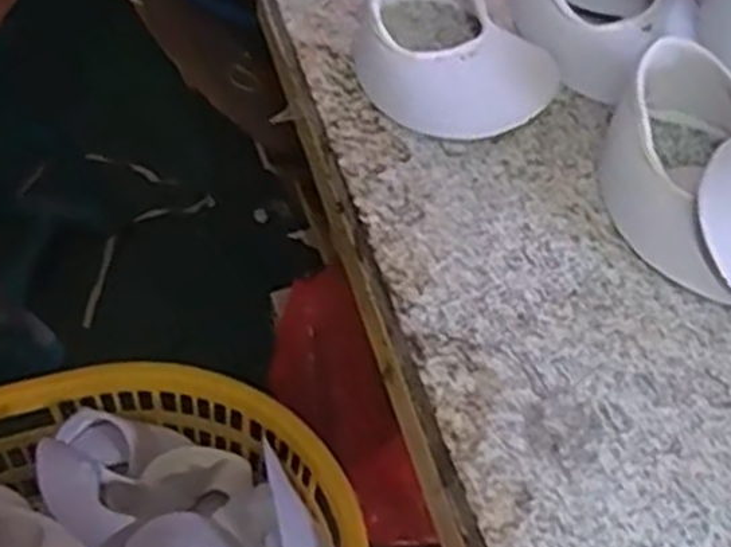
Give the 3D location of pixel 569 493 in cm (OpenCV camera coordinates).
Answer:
(8.8, 9.5, 40.3)

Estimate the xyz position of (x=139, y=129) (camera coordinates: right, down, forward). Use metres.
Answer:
(-0.385, -0.246, 1.604)

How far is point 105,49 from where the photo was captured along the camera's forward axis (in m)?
1.58

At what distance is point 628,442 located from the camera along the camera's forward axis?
420 millimetres

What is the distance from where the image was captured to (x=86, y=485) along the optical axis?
919mm

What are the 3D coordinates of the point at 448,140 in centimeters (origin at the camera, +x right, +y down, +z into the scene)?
(4.8, -7.7, 53.8)

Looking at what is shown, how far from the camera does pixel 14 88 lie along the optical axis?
156.2cm

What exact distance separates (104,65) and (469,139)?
1192 mm

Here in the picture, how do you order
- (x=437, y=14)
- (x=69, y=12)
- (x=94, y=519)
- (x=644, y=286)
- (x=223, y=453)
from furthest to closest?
(x=69, y=12)
(x=223, y=453)
(x=94, y=519)
(x=437, y=14)
(x=644, y=286)

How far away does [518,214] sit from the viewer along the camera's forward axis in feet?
1.66

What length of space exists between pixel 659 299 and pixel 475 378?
0.362ft

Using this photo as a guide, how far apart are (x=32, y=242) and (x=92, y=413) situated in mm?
628

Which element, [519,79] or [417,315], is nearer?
[417,315]

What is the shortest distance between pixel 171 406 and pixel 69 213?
0.65 metres

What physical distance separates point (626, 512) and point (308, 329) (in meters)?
0.69

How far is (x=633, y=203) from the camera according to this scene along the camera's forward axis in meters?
0.50

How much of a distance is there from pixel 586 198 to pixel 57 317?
1.14 metres

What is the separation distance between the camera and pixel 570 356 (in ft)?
1.47

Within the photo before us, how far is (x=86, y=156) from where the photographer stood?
159.3 centimetres

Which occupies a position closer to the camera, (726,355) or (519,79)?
(726,355)

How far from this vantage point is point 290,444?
0.98 m

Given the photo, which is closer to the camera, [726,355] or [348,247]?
[726,355]

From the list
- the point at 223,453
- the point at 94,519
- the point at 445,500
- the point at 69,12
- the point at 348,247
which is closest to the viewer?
the point at 445,500
